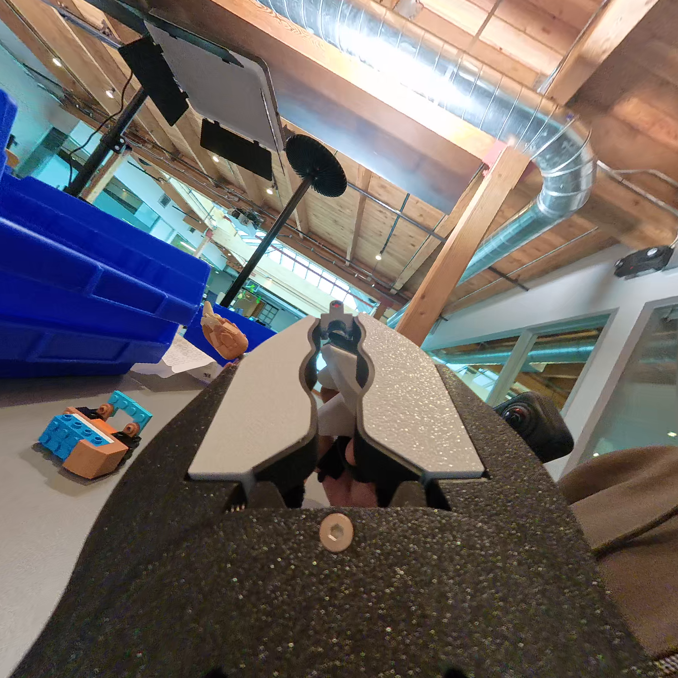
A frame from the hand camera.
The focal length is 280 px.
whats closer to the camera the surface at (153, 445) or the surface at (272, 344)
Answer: The surface at (153, 445)
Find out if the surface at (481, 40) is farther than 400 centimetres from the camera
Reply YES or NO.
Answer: NO
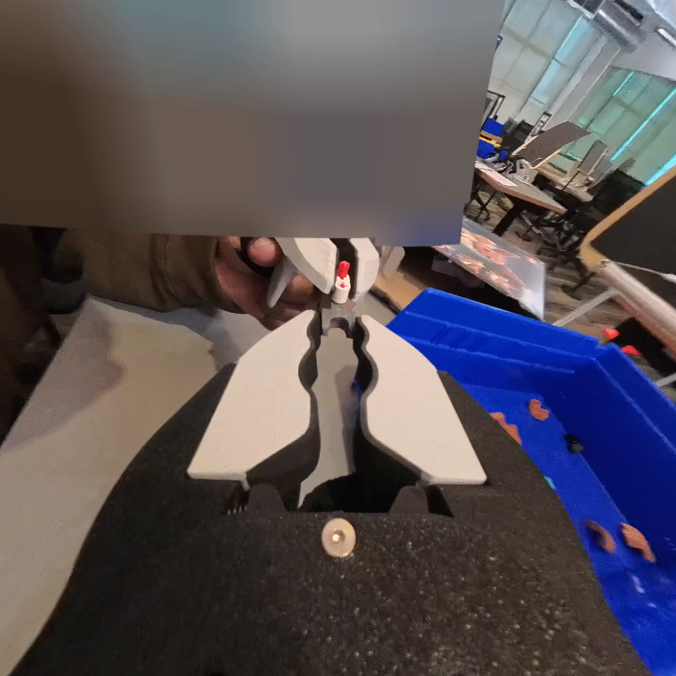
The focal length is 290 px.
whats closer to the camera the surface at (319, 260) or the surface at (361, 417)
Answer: The surface at (361, 417)
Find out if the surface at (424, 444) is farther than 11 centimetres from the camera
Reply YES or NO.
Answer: NO
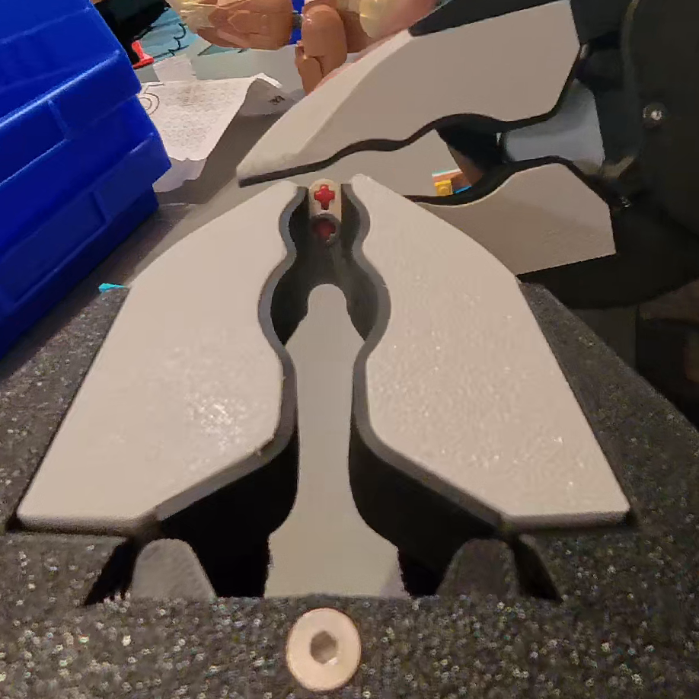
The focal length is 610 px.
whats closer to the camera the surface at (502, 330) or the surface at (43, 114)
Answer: The surface at (502, 330)
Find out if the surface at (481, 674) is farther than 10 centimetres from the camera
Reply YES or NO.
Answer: NO
